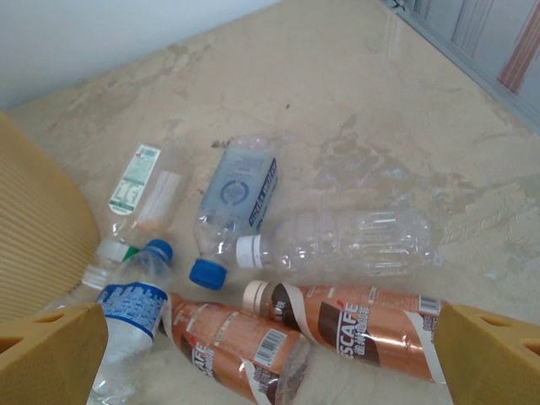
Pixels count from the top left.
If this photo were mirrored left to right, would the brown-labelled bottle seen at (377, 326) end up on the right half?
no
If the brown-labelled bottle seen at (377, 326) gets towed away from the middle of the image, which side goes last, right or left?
left
